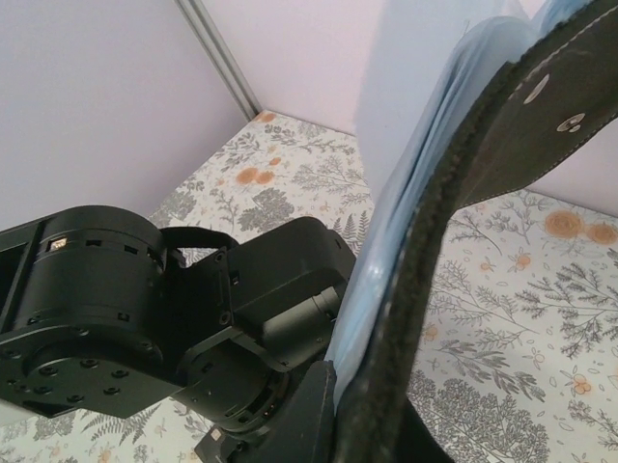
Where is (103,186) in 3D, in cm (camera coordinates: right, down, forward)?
(-35.1, -7.7, 74.6)

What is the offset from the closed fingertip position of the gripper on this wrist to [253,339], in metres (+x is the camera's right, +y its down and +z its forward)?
(-0.036, 0.015, 0.100)

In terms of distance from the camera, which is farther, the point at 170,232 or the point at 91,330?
the point at 170,232

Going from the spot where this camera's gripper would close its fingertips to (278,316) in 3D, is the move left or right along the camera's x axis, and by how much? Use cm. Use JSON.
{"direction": "left", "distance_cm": 2.4}

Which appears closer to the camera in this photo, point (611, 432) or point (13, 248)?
point (13, 248)

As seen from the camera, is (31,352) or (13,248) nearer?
(31,352)

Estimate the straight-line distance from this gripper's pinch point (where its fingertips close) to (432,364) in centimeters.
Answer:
35.2

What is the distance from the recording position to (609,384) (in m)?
0.34

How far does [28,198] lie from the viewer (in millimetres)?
679

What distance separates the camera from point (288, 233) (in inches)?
8.00

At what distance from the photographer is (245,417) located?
239 mm

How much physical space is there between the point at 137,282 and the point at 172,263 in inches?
1.32

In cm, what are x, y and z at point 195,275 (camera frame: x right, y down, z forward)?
(-5.7, 2.2, 21.5)

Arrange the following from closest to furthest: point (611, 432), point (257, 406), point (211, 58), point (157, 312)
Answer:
1. point (157, 312)
2. point (257, 406)
3. point (611, 432)
4. point (211, 58)

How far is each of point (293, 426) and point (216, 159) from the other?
772 mm

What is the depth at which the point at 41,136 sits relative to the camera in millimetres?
660

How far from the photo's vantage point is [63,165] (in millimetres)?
693

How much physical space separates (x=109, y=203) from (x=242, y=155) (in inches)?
9.75

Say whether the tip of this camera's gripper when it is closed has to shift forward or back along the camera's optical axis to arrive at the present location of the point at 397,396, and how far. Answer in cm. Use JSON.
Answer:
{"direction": "back", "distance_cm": 2.6}

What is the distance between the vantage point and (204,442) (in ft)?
1.50

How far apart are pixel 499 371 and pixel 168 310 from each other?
327mm

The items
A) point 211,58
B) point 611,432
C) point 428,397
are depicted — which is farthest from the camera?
point 211,58

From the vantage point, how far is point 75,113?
678 millimetres

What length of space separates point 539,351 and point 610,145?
0.21m

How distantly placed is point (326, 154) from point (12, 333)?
572 millimetres

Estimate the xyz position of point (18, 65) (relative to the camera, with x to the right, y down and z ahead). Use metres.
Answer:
(-0.401, -0.231, 0.612)

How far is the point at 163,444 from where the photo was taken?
475mm
